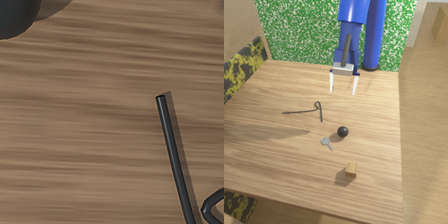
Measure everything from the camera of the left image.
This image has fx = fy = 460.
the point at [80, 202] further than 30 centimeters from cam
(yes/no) No.
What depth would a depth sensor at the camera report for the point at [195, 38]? 25.7 centimeters.
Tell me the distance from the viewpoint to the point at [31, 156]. 24.7 centimeters.
